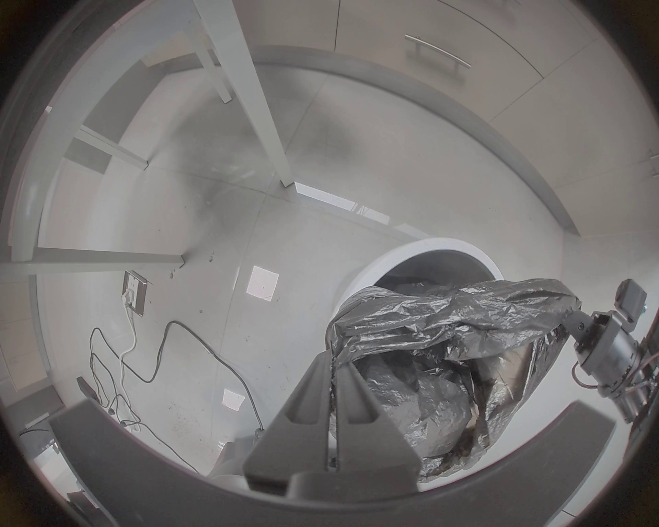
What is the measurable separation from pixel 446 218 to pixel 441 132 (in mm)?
282

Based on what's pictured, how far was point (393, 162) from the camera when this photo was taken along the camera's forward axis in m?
0.397

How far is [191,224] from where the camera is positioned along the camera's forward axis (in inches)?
14.55

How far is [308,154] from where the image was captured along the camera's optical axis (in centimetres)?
38.6

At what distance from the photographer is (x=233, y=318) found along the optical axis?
37.4 cm

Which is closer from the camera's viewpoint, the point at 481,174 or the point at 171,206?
the point at 171,206

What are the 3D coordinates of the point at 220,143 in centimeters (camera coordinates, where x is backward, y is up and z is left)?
(-37.3, 32.0, 29.0)

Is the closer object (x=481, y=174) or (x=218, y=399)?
(x=218, y=399)

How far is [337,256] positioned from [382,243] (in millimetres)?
107

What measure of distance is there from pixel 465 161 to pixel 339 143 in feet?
1.282

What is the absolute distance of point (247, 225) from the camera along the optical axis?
0.379 meters

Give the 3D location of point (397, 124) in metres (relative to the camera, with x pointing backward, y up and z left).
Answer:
(-0.399, 0.387, -0.192)

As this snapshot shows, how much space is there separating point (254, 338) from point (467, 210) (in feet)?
2.132

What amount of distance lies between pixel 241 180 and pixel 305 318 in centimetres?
35.7

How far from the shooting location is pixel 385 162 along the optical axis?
396mm

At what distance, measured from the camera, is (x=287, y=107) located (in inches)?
15.04

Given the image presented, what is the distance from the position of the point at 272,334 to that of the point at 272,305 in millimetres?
68

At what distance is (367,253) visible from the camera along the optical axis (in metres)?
0.393

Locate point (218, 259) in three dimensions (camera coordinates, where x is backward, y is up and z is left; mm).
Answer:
(-374, 7, 256)

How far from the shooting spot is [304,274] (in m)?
0.385
